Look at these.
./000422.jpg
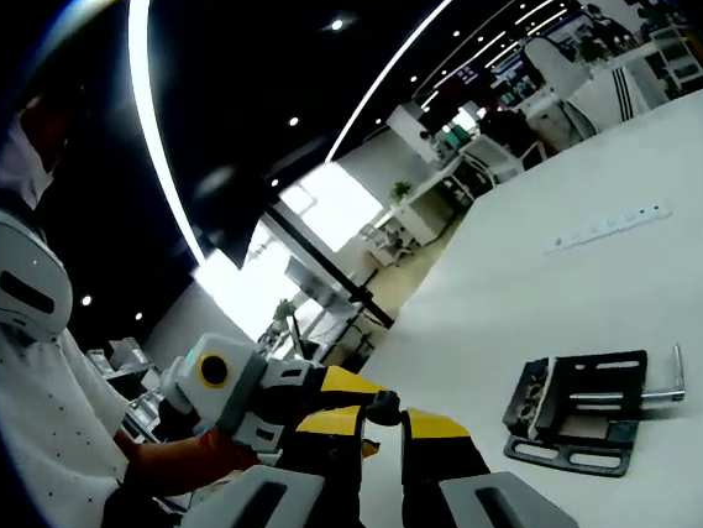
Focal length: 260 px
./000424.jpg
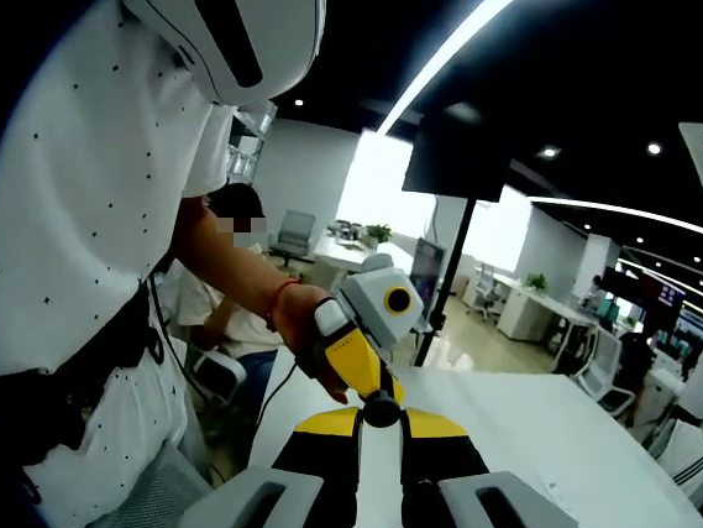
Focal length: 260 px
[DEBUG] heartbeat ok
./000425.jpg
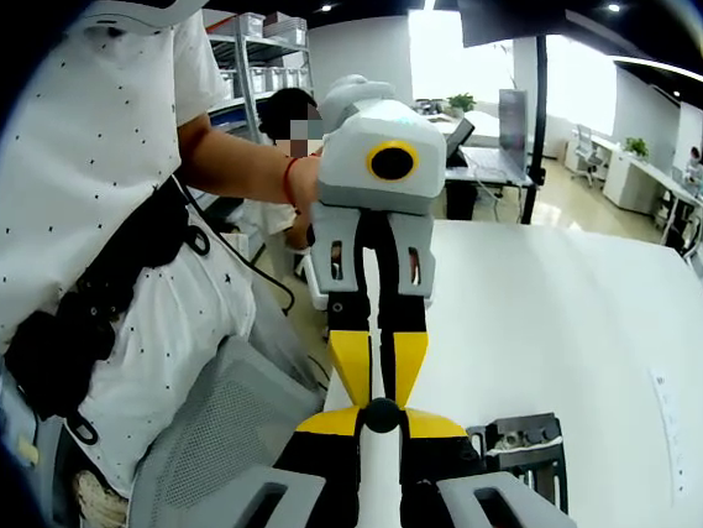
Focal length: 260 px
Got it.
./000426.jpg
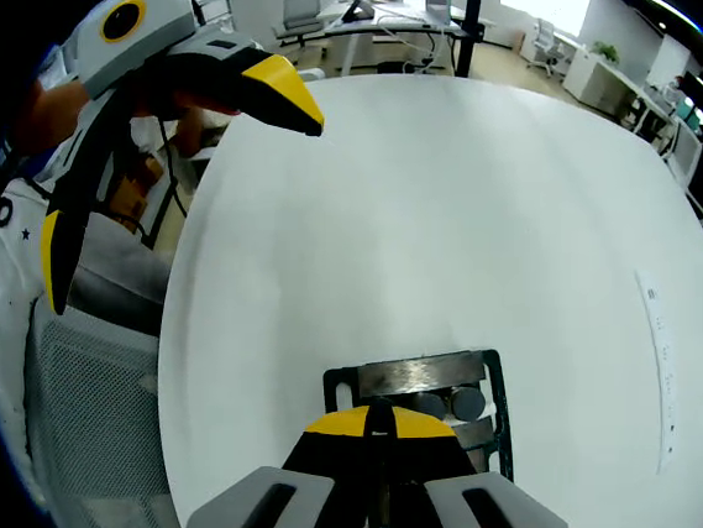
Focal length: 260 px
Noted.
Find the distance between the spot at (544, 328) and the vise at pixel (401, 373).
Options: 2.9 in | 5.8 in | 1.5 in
5.8 in

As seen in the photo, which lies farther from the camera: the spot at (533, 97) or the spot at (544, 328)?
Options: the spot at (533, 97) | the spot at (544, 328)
the spot at (533, 97)

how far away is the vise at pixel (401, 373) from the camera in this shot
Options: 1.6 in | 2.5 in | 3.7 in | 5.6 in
5.6 in

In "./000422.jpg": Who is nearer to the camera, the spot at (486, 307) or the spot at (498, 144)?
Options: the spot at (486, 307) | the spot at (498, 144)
the spot at (486, 307)

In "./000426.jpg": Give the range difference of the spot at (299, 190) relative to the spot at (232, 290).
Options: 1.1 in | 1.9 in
1.9 in

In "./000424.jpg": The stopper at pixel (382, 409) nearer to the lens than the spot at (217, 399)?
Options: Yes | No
Yes

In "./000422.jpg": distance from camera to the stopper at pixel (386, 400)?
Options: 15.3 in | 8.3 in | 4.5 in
4.5 in

